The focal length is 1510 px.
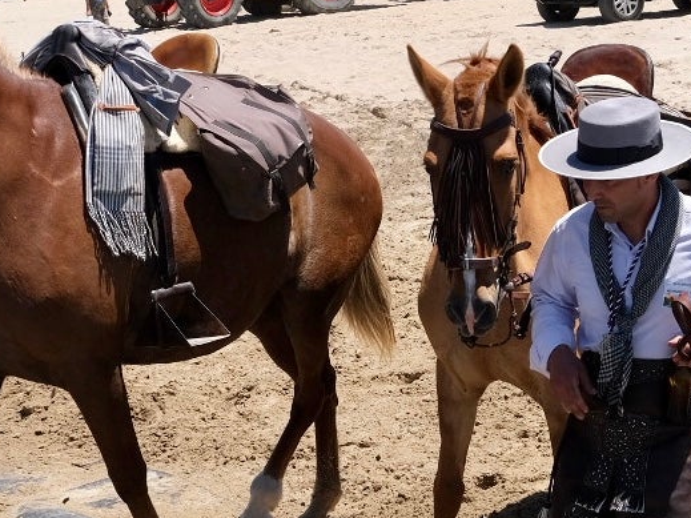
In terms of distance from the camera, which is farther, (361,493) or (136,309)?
(361,493)

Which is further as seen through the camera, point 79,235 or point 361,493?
point 361,493

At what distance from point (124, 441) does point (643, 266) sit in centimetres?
207

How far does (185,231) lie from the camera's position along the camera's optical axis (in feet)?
17.5

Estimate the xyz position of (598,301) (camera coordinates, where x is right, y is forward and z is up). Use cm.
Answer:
(66, 396, -11)

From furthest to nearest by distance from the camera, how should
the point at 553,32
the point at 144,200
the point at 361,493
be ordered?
the point at 553,32, the point at 361,493, the point at 144,200

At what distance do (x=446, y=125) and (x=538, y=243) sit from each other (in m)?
0.62

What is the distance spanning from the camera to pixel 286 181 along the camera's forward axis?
5.64 metres

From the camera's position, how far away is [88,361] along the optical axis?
4.99 meters

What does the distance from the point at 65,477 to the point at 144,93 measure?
8.10 feet

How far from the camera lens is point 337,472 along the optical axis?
20.7ft

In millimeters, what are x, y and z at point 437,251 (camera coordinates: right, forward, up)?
(273, 4512, 23)

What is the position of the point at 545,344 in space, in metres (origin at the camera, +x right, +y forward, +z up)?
(0.53, 4.00, -0.23)

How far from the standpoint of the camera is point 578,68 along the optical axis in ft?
21.3

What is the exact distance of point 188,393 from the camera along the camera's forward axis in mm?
8243

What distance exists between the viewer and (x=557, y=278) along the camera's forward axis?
13.3 ft

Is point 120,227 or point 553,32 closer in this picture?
point 120,227

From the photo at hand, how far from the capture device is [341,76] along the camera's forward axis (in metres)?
16.5

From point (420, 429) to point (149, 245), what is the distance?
8.55ft

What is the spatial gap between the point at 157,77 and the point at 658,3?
766 inches

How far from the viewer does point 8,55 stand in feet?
17.2

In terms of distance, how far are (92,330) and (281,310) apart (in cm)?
137

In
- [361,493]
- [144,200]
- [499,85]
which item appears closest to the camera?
[499,85]
